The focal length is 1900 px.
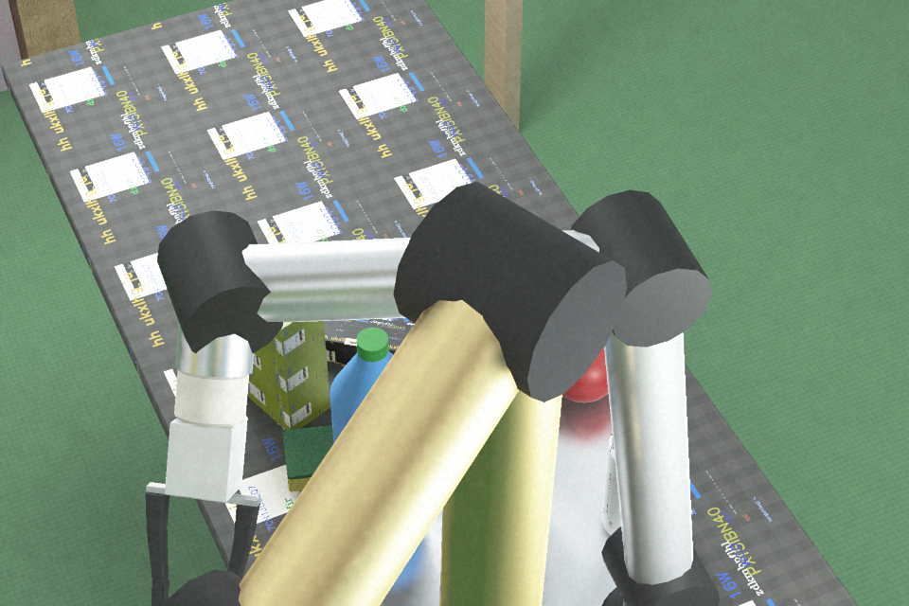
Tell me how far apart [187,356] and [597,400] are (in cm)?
69.0

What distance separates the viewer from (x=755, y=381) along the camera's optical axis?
3204mm

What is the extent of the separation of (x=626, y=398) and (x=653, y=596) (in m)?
0.290

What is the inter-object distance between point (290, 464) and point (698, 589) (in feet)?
1.602

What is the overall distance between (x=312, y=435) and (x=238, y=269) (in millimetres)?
577

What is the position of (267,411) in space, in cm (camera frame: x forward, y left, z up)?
(212.9, 20.9, -12.1)

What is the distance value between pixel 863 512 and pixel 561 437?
1.068 metres

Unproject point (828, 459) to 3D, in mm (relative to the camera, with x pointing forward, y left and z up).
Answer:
(3090, -607, -255)

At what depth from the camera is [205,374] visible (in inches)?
60.97

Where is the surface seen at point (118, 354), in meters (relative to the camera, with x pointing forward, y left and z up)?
(3.247, 0.574, -0.088)

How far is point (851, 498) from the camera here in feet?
9.963

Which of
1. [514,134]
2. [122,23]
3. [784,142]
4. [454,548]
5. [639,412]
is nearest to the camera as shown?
[454,548]

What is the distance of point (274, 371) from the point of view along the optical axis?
2055 millimetres

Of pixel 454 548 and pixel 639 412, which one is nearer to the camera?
pixel 454 548

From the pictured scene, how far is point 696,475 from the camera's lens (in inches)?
81.64

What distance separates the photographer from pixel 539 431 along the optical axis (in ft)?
4.347

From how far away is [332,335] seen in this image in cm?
216.4

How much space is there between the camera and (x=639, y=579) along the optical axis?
1804 mm

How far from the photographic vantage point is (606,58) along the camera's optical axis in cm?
377.3

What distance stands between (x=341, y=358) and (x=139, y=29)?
67.3cm

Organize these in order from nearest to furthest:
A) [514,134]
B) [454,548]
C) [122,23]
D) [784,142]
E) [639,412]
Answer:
1. [454,548]
2. [639,412]
3. [514,134]
4. [784,142]
5. [122,23]

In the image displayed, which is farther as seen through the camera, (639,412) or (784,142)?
(784,142)

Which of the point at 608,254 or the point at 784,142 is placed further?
the point at 784,142
